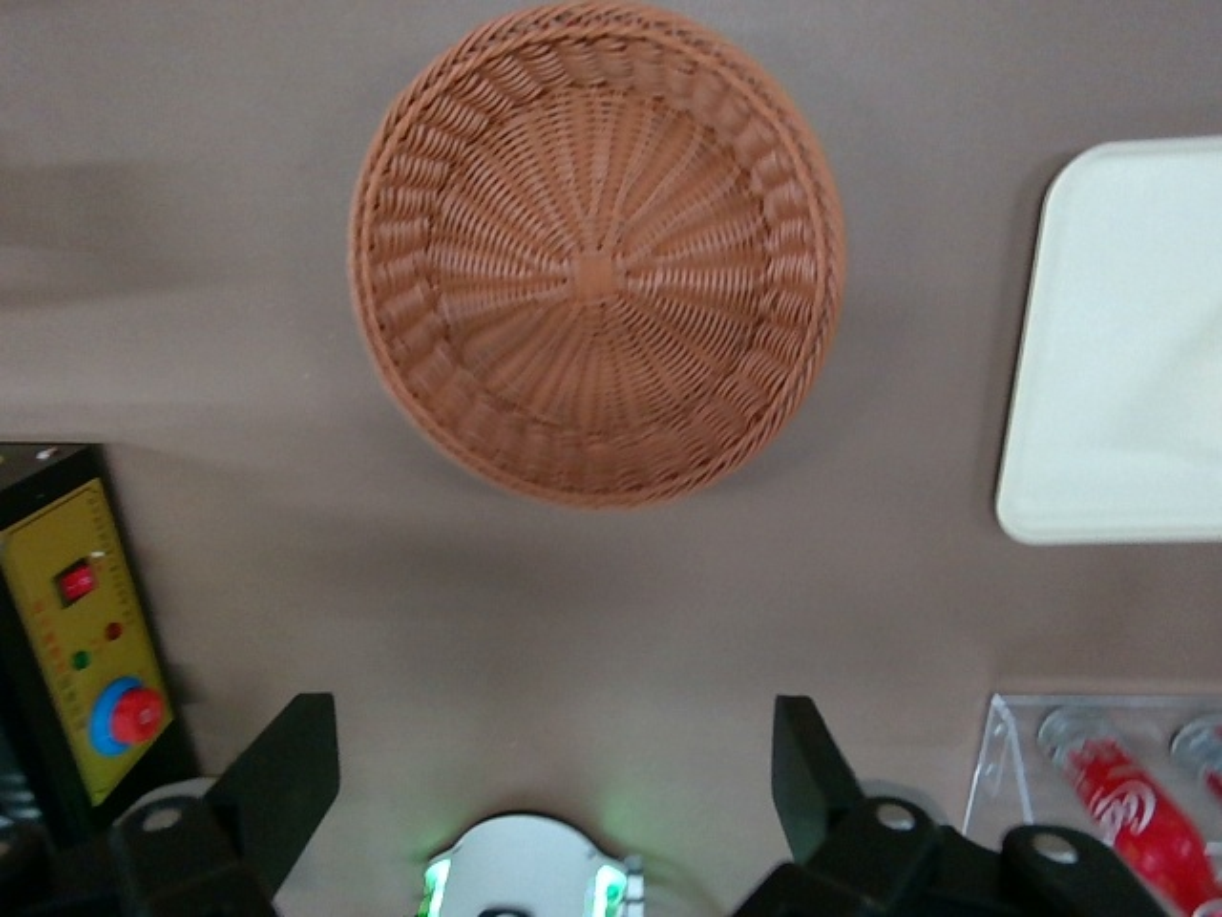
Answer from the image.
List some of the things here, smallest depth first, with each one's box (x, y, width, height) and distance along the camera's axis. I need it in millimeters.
- brown wicker basket: [351, 4, 493, 502], 472 mm
- red soda bottle: [1039, 709, 183, 208], 496 mm
- white plastic tray: [997, 138, 225, 406], 512 mm
- yellow black control box: [0, 443, 197, 401], 545 mm
- clear plastic container: [962, 693, 260, 180], 629 mm

